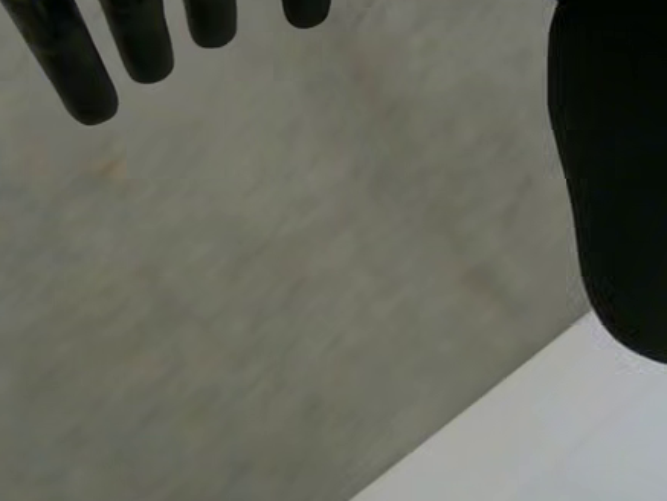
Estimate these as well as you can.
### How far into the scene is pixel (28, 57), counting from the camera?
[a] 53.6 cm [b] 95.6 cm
a

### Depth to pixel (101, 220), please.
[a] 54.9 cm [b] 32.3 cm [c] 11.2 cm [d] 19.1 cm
a

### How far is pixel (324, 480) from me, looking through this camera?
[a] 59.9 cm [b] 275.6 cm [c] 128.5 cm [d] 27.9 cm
a

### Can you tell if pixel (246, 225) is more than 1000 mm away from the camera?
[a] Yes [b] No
b

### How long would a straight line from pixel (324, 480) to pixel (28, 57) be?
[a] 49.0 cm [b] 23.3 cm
a

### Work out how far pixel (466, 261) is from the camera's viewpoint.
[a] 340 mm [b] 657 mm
b

